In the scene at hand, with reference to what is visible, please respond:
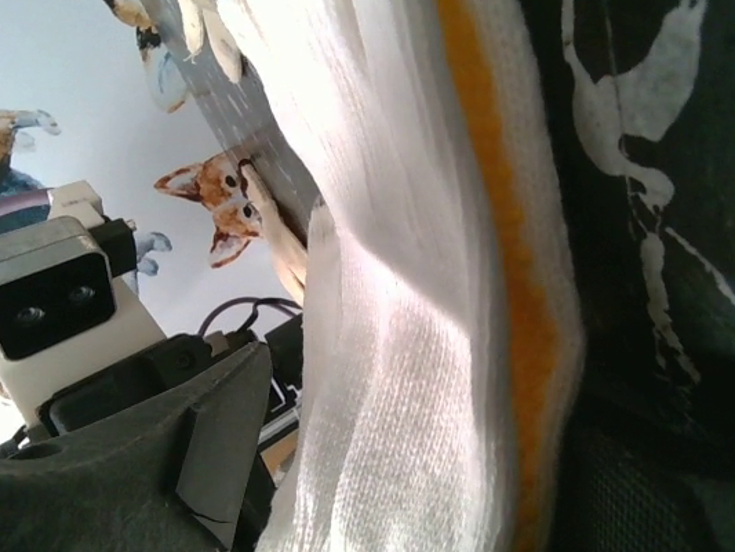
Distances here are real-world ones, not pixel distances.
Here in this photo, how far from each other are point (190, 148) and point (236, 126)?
330 mm

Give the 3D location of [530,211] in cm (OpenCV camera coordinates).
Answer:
(2.3, -0.9, 7.5)

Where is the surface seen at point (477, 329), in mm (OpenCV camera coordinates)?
(16, 8, 79)

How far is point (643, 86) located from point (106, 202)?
29.59 inches

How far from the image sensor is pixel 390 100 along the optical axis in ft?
0.26

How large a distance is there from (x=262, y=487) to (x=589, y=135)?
17.4 centimetres

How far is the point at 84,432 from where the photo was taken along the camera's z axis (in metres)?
0.09

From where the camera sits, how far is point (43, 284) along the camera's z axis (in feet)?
0.63

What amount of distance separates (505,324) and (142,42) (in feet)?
2.38

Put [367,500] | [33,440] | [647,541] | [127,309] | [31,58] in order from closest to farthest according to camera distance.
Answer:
[647,541], [367,500], [33,440], [127,309], [31,58]

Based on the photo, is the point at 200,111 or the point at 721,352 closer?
the point at 721,352

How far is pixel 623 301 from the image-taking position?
0.282ft

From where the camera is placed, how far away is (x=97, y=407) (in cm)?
19.4

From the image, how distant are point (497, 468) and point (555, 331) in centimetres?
2.2

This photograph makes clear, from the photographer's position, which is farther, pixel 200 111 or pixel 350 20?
pixel 200 111

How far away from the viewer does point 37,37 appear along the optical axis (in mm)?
635

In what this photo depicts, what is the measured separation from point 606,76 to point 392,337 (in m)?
0.06

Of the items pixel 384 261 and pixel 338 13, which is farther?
pixel 384 261

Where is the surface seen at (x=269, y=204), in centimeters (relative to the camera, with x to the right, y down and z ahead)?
(-8.1, -5.9, 45.7)

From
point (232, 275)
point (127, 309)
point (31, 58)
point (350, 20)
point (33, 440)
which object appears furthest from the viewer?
point (232, 275)

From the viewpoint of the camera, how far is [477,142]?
7.3cm

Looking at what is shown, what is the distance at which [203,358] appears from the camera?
21.8 cm

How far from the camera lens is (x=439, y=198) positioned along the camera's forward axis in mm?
79
